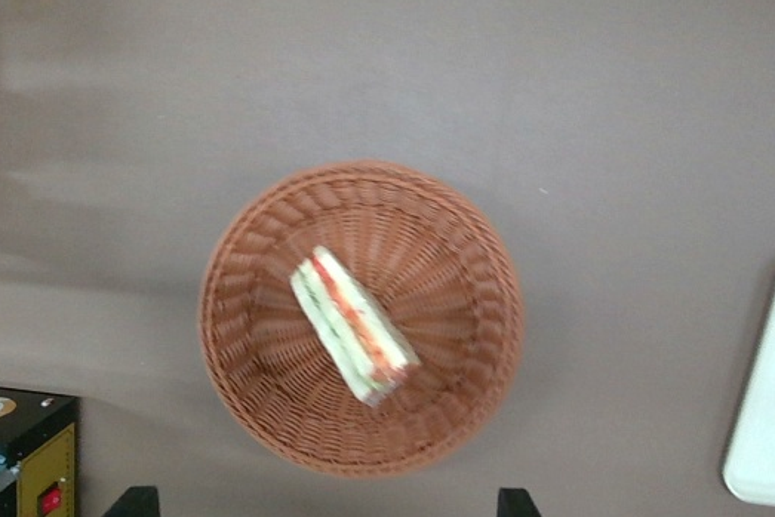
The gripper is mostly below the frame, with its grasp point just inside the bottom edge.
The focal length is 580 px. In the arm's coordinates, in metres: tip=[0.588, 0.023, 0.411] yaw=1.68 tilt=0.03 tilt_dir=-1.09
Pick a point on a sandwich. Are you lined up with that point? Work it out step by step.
Sandwich: pixel (353, 328)
Going straight down, the gripper lands at: (369, 307)
Gap right in the image ≈ -0.014 m
Gap up in the image ≈ -0.016 m
Image right, in the arm's axes = (cos(yaw), sin(yaw)) = (cos(1.68), sin(1.68)) = (-0.109, 0.994)
Image up, in the arm's axes = (-sin(yaw), cos(yaw)) = (-0.994, -0.109)
Move = gap right × image right + gap up × image up = -0.014 × (-0.109, 0.994) + (-0.016) × (-0.994, -0.109) = (0.017, -0.012) m
Target = tip + move = (0.588, 0.023) + (0.017, -0.012) = (0.605, 0.011) m
Length of the move = √(0.017² + (-0.012)²) = 0.021 m
Lined up (within 0.02 m)? 0.021 ≥ 0.02, so no
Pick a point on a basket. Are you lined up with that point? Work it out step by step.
Basket: pixel (255, 396)
Going straight down, the gripper lands at: (369, 307)
Gap right in the image ≈ -0.114 m
Gap up in the image ≈ -0.096 m
Image right, in the arm's axes = (cos(yaw), sin(yaw)) = (cos(1.68), sin(1.68)) = (-0.109, 0.994)
Image up, in the arm's axes = (-sin(yaw), cos(yaw)) = (-0.994, -0.109)
Move = gap right × image right + gap up × image up = -0.114 × (-0.109, 0.994) + (-0.096) × (-0.994, -0.109) = (0.108, -0.103) m
Target = tip + move = (0.588, 0.023) + (0.108, -0.103) = (0.696, -0.080) m
Length of the move = √(0.108² + (-0.103)²) = 0.149 m
Lined up (within 0.02 m)? 0.149 ≥ 0.02, so no
